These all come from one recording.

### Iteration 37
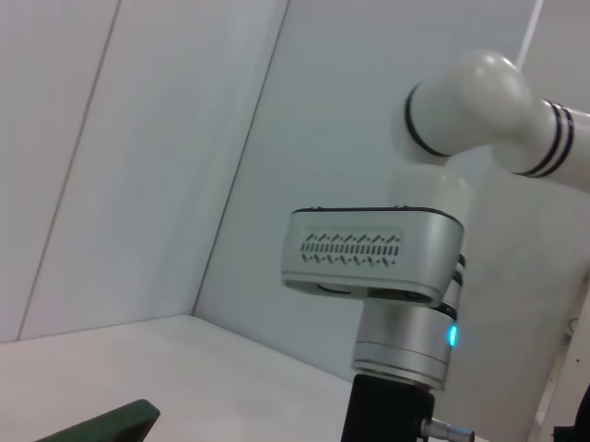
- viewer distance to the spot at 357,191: 91 centimeters

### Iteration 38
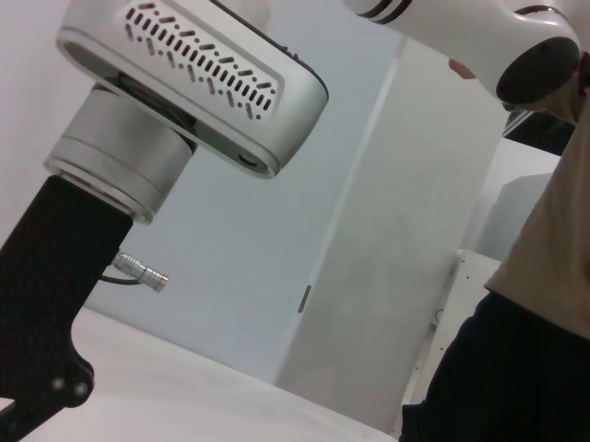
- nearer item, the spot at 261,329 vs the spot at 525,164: the spot at 261,329
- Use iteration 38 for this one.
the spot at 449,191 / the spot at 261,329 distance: 103 centimeters

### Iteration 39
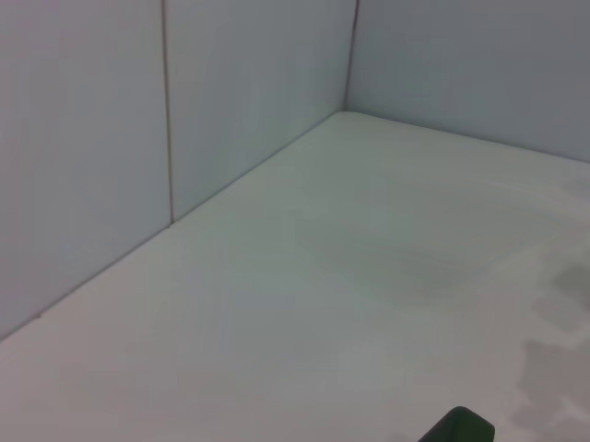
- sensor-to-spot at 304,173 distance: 59 centimeters

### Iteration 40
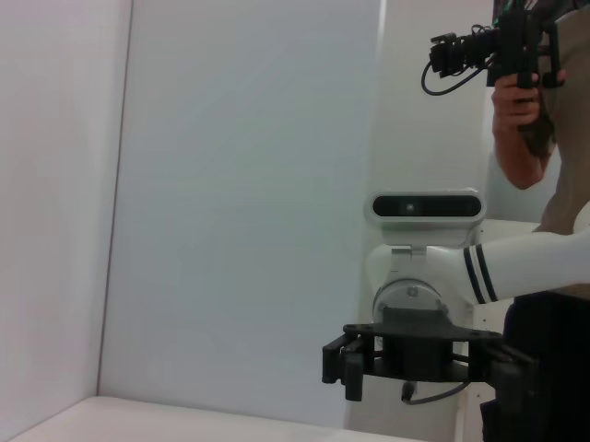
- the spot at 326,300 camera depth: 85 centimeters
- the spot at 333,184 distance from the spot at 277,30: 24 centimeters
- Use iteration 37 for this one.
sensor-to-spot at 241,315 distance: 97 centimeters
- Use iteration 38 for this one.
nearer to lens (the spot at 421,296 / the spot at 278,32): the spot at 278,32
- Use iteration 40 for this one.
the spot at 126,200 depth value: 89 centimeters
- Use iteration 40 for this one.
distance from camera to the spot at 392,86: 166 centimeters
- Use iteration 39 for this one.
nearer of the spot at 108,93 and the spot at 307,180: the spot at 108,93
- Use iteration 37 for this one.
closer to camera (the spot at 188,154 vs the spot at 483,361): the spot at 188,154
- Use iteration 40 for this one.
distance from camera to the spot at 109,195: 87 centimeters
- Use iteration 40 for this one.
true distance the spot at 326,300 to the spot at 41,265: 40 centimeters
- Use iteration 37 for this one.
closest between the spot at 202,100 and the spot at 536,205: the spot at 202,100
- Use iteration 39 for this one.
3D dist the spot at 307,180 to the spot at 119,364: 30 centimeters
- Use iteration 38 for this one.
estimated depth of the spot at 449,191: 168 centimeters
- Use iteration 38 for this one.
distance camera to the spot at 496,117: 166 centimeters
